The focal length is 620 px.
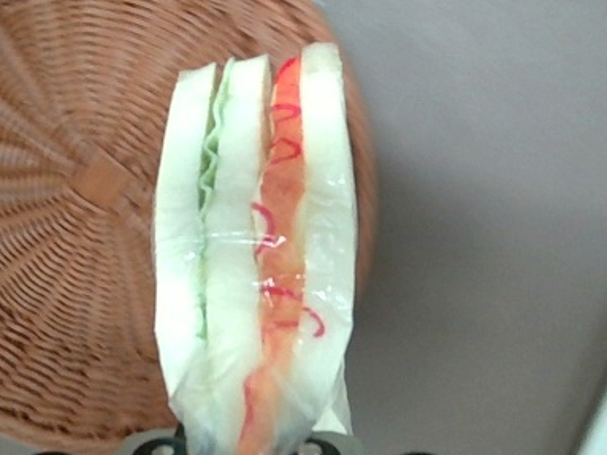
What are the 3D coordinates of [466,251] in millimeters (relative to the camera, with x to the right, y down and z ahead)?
(89, 13, 338)

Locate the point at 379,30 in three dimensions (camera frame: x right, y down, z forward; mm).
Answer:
(40, -102, 317)

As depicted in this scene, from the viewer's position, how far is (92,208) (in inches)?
13.56

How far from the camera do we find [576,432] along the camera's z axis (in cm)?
35.4

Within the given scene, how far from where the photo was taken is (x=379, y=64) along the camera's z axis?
12.62 inches

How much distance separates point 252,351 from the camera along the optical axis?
0.441 ft

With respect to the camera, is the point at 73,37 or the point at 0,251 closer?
the point at 73,37

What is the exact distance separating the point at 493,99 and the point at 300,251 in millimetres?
213

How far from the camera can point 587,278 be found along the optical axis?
33.3 centimetres

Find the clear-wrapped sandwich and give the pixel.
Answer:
(252, 278)

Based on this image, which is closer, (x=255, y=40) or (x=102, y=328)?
(x=255, y=40)

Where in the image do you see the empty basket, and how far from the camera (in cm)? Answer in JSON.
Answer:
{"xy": [11, 214], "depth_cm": 35.2}

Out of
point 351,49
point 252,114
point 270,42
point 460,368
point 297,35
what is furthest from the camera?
point 460,368

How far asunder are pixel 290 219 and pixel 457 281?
8.55 inches

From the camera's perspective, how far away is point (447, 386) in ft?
1.173

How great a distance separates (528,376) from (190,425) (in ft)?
0.892

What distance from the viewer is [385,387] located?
36.3cm

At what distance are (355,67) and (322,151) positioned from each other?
0.596ft

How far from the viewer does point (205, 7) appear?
0.310 meters
